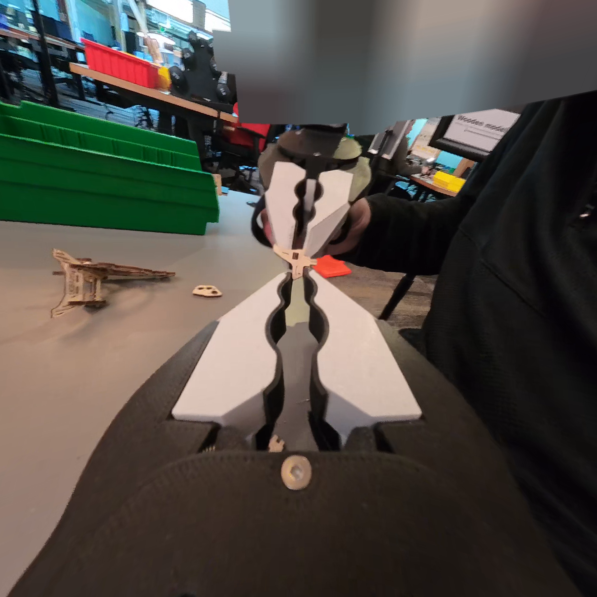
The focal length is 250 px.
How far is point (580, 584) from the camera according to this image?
0.13 meters

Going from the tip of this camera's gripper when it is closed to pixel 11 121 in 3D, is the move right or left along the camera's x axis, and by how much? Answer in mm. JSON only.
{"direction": "left", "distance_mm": 439}

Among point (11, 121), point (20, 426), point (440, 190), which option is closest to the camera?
point (20, 426)

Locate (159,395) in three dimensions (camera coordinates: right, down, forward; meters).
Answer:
(-0.038, 0.026, 0.068)

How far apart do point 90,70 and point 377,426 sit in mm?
1801

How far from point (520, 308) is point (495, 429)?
8.3 cm

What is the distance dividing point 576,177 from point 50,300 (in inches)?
17.15

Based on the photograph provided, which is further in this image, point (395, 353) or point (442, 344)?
point (442, 344)

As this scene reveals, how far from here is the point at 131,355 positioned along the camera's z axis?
219mm

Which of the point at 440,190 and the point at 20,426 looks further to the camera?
the point at 440,190

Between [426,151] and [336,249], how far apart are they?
3.27 meters

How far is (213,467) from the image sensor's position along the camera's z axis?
5.0cm

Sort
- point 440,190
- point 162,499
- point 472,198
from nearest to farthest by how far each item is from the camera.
point 162,499 < point 472,198 < point 440,190

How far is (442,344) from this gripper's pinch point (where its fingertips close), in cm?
16.0

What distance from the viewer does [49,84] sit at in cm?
252.1

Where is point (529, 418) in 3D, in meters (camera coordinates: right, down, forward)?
(0.140, 0.073, 0.152)

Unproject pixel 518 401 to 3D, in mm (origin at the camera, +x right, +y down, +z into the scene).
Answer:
(140, 66, 159)

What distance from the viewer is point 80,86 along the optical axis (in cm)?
384.8

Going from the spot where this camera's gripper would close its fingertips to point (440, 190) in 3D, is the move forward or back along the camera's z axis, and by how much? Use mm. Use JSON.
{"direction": "forward", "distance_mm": 1905}

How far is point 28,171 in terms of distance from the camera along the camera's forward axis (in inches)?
11.14

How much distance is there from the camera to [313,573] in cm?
3.8

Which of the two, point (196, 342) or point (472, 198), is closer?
point (196, 342)

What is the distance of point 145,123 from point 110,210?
3.71 meters

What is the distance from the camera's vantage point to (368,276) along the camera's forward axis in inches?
82.78

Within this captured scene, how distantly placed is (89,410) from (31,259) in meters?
0.21

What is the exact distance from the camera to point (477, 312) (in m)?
0.20

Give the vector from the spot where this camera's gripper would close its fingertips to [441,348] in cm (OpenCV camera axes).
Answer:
(12.8, 6.1, 7.4)
